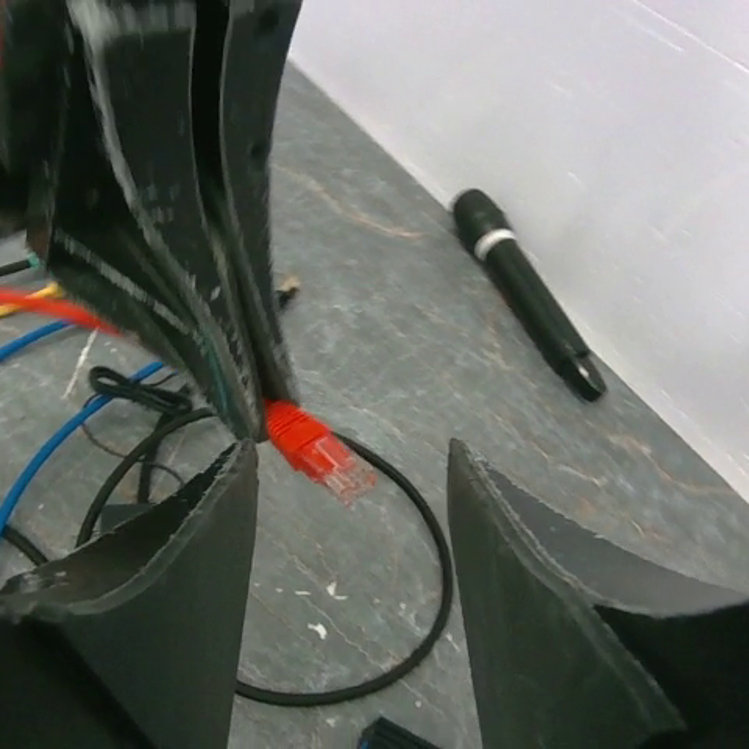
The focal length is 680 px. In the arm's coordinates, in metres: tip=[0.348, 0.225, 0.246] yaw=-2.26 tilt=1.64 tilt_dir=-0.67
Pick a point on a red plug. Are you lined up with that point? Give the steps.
Red plug: pixel (305, 440)
Spot straight below the gripper: (214, 747)
Gap right in the image ~ -0.005 m (measured parallel to the ground, though from here the point appears right of the landing spot)
Gap up in the image ~ 0.025 m
Image right, in the arm's axes = (cos(yaw), sin(yaw)) = (cos(-2.26), sin(-2.26)) = (-0.636, -0.772)
Image up, in the arm's axes = (-sin(yaw), cos(yaw)) = (0.772, -0.636)
Move = gap right * image right + gap up * image up = -0.005 * (-0.636, -0.772) + 0.025 * (0.772, -0.636) = (0.022, -0.012) m
Target = tip + move = (0.348, 0.225) + (0.022, -0.012) = (0.370, 0.213) m
Distance to move = sqrt(0.022**2 + (-0.012)**2) = 0.025 m
Lined up (within 0.02 m)? 0.025 >= 0.02, so no
